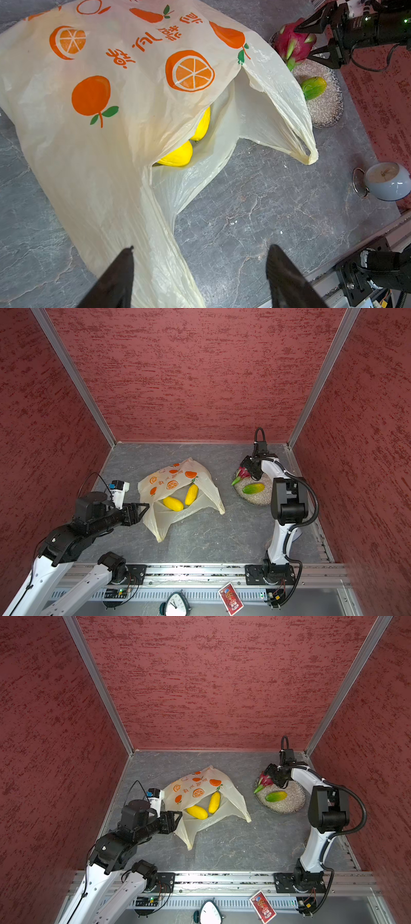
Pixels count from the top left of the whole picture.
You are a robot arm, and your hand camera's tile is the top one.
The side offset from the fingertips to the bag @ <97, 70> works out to eleven centimetres to the left.
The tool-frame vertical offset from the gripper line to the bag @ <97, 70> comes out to three centimetres up.
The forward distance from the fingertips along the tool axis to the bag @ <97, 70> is seventeen centimetres.
